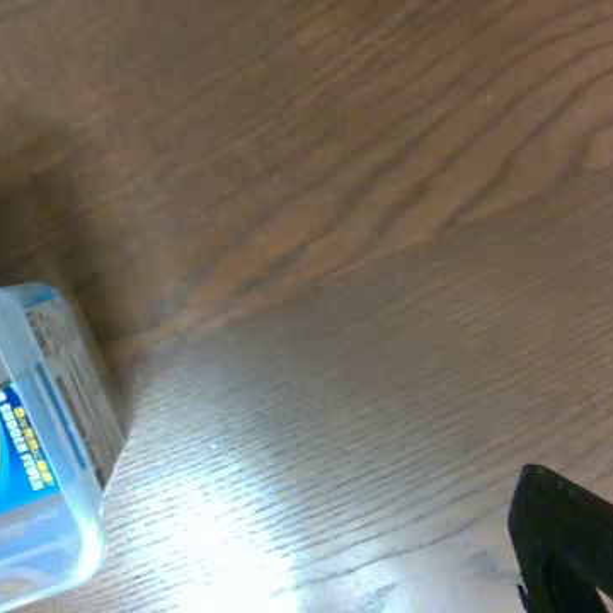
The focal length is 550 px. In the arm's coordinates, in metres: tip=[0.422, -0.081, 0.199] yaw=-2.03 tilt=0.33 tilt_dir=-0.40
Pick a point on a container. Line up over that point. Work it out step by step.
Container: at (34, 441)
Going straight down, the gripper lands at: (246, 329)
Error right in the picture ≈ -0.095 m
Error up in the picture ≈ -0.043 m
Picture right, in the arm's axes = (cos(yaw), sin(yaw)) = (cos(-2.03), sin(-2.03)) = (-0.443, -0.896)
Picture up, in the arm's axes = (-sin(yaw), cos(yaw)) = (0.896, -0.443)
Move = error right * picture right + error up * picture up = -0.095 * (-0.443, -0.896) + (-0.043) * (0.896, -0.443) = (0.004, 0.104) m
Goal = tip + move = (0.422, -0.081) + (0.004, 0.104) = (0.426, 0.023) m
Length of the move = sqrt(0.004^2 + 0.104^2) = 0.104 m
Lined up before the move (within 0.02 m)? 0.104 >= 0.02, so no
